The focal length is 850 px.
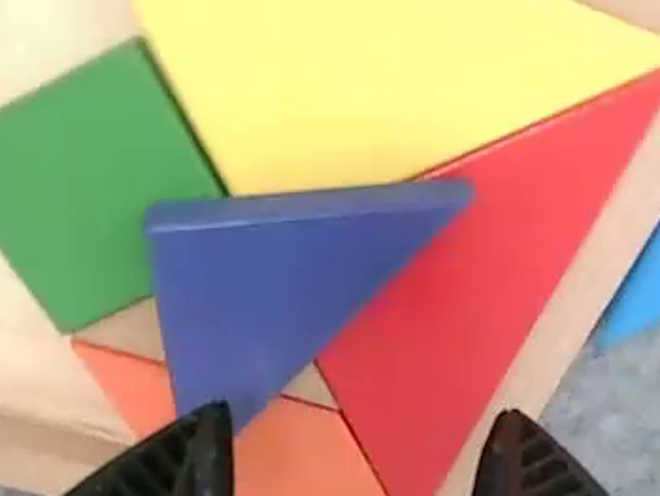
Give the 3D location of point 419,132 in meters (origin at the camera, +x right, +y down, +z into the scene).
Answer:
(0.014, -0.018, 0.134)

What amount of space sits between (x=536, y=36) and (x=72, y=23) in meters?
0.069

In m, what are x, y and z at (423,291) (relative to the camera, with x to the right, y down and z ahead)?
(0.016, 0.007, 0.146)

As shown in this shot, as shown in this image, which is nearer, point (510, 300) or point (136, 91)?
point (136, 91)

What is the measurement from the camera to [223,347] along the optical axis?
0.139m

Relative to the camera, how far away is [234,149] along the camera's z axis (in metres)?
0.133

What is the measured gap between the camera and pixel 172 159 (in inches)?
5.19

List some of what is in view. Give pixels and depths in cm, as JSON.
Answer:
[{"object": "dark blue triangle", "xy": [263, 278], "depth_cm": 13.3}, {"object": "green square", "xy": [65, 195], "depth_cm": 13.3}, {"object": "large yellow triangle", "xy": [338, 33], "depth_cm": 12.6}, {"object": "red triangle", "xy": [489, 298], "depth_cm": 14.7}]

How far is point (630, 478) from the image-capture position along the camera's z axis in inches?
7.19

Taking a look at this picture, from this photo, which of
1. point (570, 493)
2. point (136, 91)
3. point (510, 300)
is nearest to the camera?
point (570, 493)

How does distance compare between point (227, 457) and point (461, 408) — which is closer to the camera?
point (227, 457)

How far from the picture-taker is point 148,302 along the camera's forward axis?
14.4 cm

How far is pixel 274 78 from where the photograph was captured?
0.128 meters

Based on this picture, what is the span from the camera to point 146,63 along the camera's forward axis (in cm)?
12.5

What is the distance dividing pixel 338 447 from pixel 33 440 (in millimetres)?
58

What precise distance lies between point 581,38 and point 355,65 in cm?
3.4

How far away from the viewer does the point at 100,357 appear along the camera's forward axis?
5.85 inches
